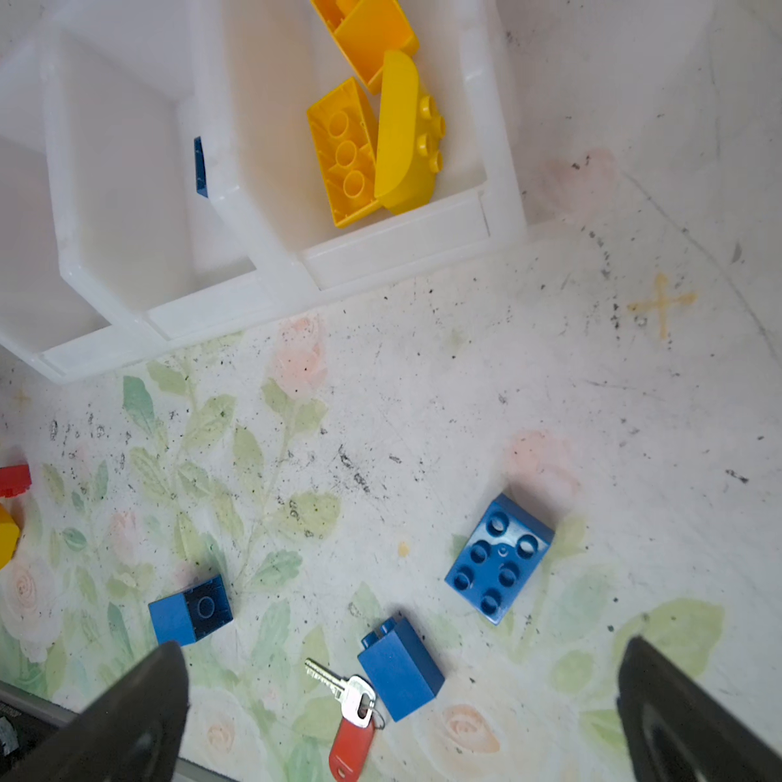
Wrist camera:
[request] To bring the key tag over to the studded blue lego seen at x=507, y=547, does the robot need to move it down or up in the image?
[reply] up
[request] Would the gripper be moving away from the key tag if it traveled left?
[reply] no
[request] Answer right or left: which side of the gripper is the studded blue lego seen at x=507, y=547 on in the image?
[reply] right
